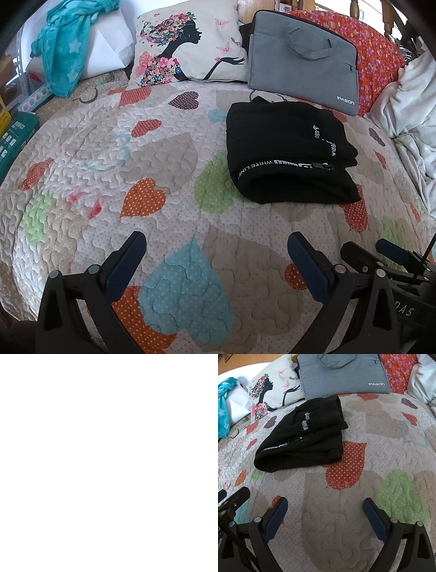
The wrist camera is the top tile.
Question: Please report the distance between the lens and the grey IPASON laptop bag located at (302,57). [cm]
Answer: 33.4

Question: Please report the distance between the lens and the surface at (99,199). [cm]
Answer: 17.6

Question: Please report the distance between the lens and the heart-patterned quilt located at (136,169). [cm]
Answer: 21.6

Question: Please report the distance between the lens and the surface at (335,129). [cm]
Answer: 19.8

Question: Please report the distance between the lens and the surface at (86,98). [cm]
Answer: 33.8

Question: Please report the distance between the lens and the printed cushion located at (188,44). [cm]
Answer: 33.3

